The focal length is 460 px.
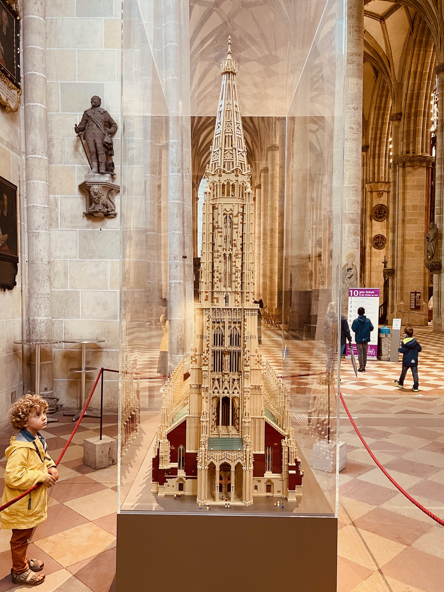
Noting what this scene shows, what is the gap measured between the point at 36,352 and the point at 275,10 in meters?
5.91

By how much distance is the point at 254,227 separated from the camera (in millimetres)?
2875

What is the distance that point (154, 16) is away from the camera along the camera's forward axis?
130 inches

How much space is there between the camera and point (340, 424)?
731 cm

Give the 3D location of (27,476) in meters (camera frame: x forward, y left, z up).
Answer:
(3.05, 1.31, -1.21)

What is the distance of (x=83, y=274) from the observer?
7848mm

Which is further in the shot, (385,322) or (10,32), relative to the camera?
(385,322)

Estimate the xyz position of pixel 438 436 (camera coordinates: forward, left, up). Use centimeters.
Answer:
(670, -315, -204)

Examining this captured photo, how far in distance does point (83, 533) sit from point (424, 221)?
94.2 feet

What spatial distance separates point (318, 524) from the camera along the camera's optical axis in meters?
2.49

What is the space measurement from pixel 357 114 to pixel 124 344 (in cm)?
1464

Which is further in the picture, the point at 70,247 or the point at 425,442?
the point at 70,247

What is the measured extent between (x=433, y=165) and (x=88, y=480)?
35464 millimetres

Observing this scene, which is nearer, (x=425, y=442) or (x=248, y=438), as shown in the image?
(x=248, y=438)

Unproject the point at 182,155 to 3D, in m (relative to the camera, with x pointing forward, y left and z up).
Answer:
(3.34, 0.29, 1.01)

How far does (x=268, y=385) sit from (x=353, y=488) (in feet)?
7.75

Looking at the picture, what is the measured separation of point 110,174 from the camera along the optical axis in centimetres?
767

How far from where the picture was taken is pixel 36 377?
7290 mm

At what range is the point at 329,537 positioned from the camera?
2491 mm

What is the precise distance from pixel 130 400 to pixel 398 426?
5527 mm

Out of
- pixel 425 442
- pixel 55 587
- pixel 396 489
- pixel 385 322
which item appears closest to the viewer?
pixel 55 587

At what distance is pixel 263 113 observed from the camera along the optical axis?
3320mm

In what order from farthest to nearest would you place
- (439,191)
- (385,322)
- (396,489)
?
1. (385,322)
2. (439,191)
3. (396,489)
